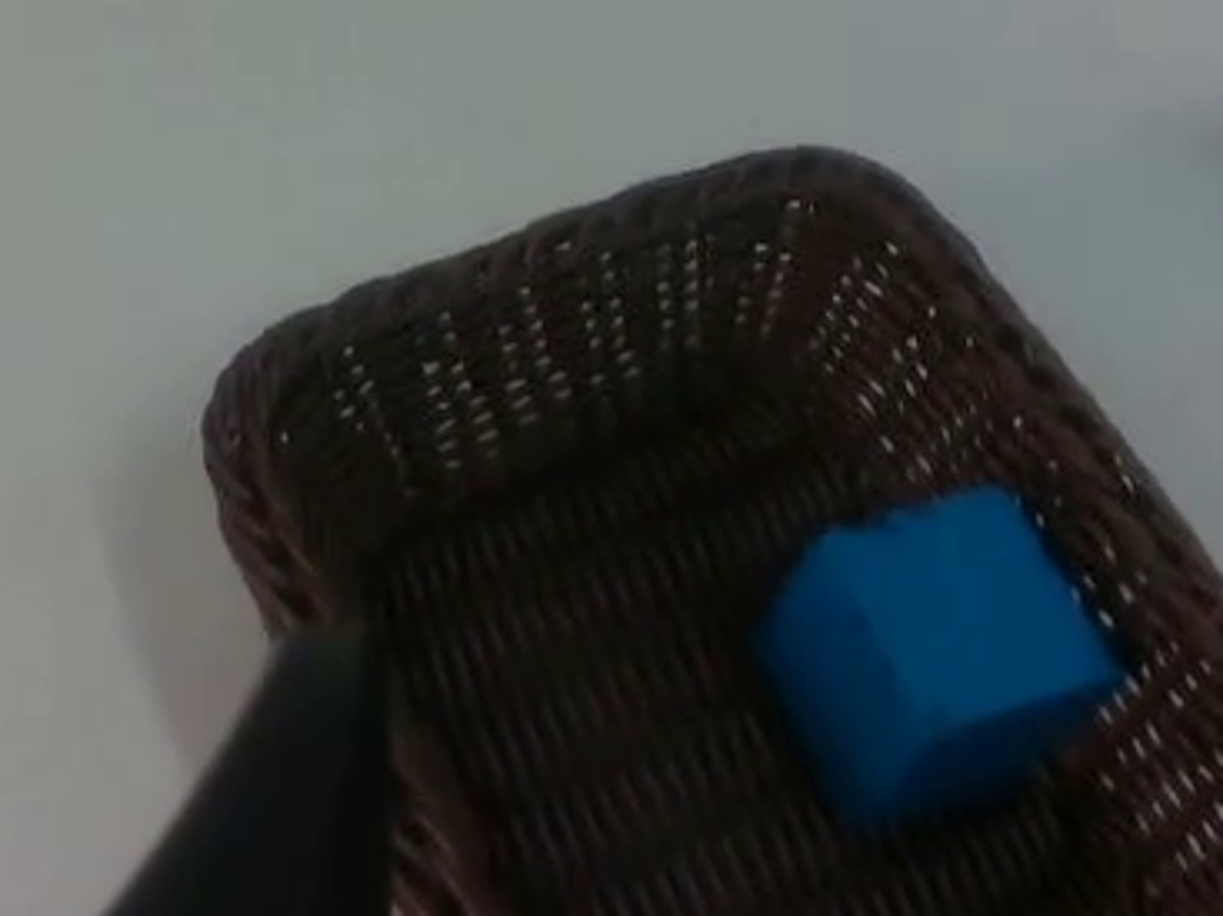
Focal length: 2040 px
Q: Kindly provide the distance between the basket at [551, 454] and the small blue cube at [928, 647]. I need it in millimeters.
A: That's roughly 116 mm.
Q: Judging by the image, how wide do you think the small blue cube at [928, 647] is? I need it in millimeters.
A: 72 mm wide.
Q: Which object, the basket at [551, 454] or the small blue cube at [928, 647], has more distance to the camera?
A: the basket
